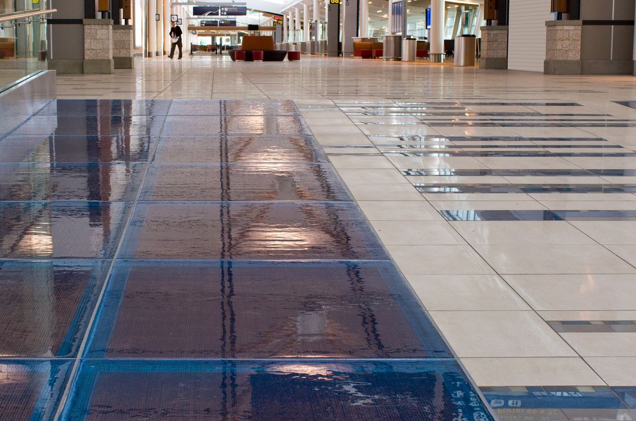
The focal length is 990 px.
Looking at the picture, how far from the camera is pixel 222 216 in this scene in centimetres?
552

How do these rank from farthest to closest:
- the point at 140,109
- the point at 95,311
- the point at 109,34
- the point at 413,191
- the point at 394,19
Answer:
the point at 394,19 → the point at 109,34 → the point at 140,109 → the point at 413,191 → the point at 95,311

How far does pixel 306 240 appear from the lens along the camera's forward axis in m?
4.94

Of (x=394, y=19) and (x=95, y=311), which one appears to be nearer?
(x=95, y=311)

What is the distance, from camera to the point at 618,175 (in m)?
7.10

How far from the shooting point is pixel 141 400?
9.08ft

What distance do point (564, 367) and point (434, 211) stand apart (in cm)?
261

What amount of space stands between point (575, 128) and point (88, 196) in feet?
19.0

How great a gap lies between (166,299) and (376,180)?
312 cm

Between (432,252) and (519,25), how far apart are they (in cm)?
2522

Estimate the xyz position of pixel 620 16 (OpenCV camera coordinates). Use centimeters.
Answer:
(685, -440, 2287)

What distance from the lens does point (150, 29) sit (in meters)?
52.7

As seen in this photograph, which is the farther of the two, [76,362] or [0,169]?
[0,169]

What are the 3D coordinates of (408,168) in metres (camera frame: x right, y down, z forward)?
(0.66, -0.30, 7.28)

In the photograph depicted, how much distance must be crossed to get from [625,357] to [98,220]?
10.1ft

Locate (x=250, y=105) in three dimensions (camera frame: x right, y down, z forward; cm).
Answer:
(-89, -138, 1304)

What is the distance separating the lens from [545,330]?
11.4 ft

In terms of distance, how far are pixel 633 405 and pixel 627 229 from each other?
8.61 feet

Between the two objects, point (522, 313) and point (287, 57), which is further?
point (287, 57)

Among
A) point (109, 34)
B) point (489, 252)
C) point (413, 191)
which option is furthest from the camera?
point (109, 34)

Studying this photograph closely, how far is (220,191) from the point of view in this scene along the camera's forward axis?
6316 mm

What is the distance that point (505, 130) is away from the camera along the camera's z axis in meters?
9.98

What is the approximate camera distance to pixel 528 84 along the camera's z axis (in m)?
18.7
